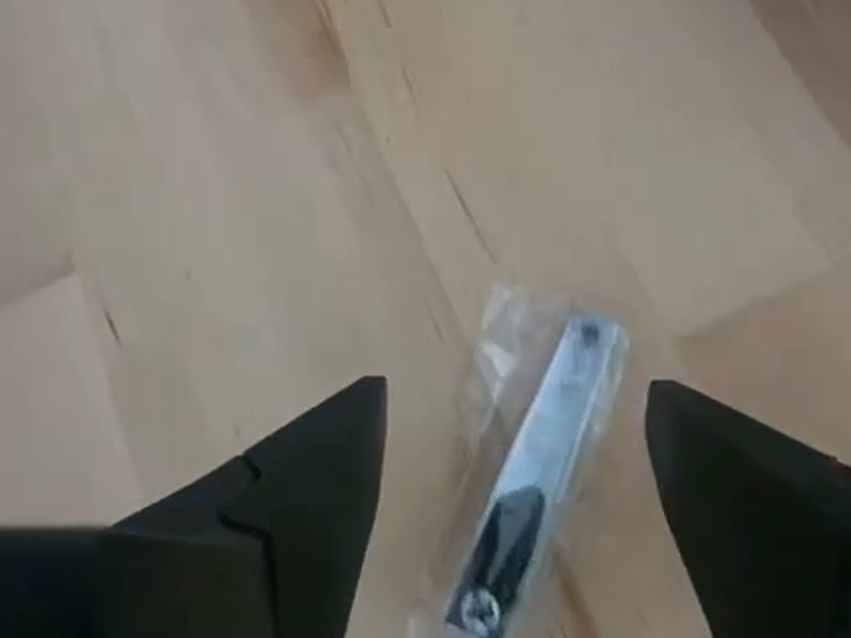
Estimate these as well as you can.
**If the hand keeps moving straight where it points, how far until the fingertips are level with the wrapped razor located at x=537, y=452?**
Estimated 3.0 centimetres.

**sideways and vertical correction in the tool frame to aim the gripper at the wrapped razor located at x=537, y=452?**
The gripper should go 0.6 centimetres right and 3.1 centimetres down.

